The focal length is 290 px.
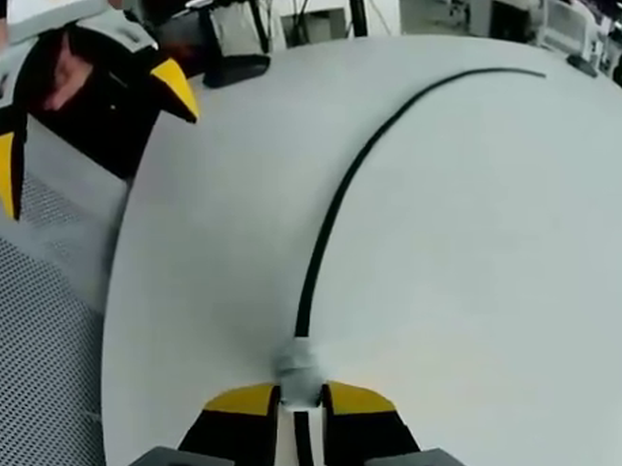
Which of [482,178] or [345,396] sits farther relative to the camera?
[482,178]

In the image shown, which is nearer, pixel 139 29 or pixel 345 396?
pixel 345 396

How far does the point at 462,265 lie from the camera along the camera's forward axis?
150 mm

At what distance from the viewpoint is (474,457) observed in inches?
3.40

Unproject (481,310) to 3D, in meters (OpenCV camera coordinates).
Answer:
(0.093, 0.040, 0.132)

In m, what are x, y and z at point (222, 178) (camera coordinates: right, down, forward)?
(-0.073, -0.045, 0.226)

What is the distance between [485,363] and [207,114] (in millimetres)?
354

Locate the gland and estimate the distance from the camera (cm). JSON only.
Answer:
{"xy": [300, 372], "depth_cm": 10.9}

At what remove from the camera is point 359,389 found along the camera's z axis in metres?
0.10

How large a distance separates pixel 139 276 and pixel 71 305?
6.9cm

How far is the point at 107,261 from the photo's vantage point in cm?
20.4

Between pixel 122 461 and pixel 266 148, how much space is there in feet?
0.85

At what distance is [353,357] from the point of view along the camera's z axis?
0.423 feet

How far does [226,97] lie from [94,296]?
282 millimetres

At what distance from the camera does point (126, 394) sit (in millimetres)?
123

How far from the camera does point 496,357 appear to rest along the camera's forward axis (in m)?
0.12

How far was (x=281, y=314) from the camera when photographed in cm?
14.8

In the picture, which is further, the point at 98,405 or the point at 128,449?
the point at 98,405
